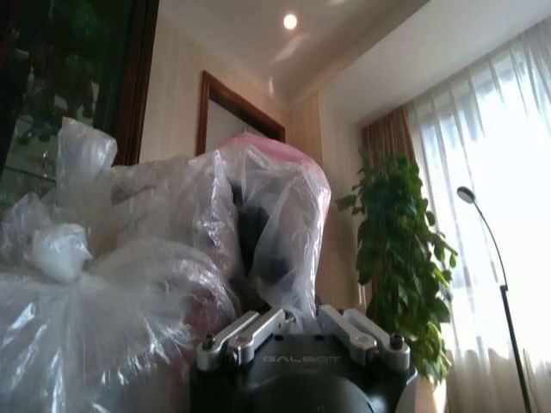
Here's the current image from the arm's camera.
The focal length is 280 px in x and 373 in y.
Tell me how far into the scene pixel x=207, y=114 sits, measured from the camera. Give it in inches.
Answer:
about 88.7 inches
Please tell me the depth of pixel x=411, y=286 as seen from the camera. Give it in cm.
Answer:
about 192.8 centimeters
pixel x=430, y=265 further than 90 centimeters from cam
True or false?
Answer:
true
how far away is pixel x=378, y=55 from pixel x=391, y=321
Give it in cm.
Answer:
about 164.2 centimeters
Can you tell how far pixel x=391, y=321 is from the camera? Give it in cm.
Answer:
about 193.6 centimeters
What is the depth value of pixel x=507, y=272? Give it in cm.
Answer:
about 218.6 centimeters
